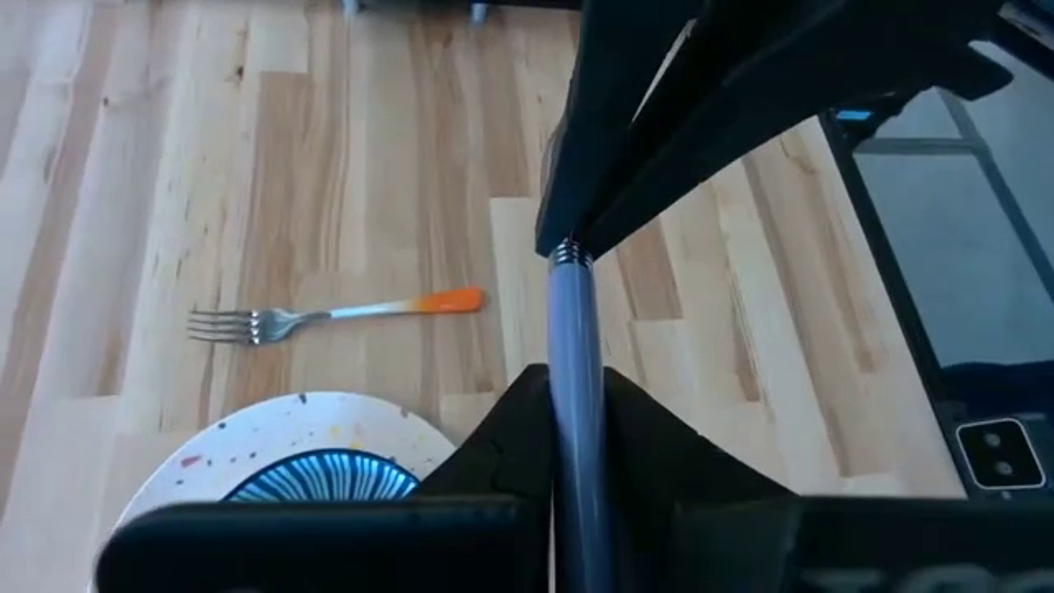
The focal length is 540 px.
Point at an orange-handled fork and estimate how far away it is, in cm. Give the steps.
Location: (338, 313)
Endpoints: (188, 331), (484, 306)
Size in the image = √((484 - 188)² + (331 - 306)²) = 297 px
Physical size ≈ 17.7 cm
Depth = focal length · physical size / size in the image = 540 · 17.7 / 297 = 32.2 cm
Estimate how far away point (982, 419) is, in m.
0.39
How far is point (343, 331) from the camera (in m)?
0.33
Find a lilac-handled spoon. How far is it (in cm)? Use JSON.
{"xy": [573, 313], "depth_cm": 9.3}
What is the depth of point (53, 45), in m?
0.37
